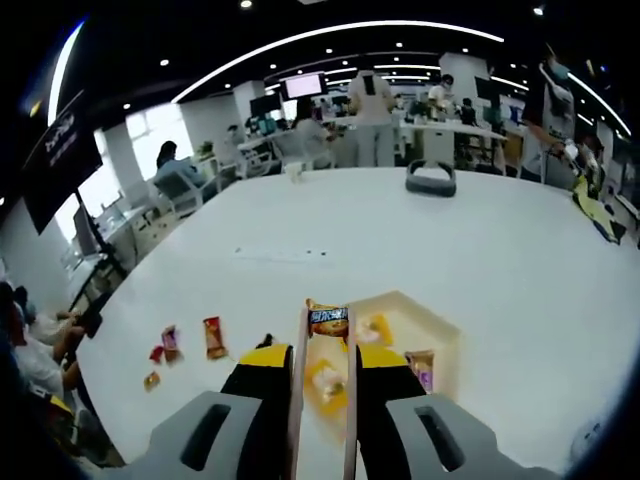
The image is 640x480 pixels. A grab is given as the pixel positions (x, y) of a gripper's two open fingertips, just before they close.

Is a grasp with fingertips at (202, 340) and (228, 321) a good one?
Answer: Yes

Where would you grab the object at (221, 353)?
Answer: [[203, 343], [227, 332]]

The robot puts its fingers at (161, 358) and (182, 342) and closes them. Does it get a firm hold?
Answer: Yes

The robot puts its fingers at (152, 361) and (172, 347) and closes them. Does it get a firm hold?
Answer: No

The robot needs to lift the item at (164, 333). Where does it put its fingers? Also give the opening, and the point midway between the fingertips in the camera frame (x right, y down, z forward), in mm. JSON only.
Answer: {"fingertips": [[161, 349], [182, 339]], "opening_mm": 59, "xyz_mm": [-284, 183, 293]}

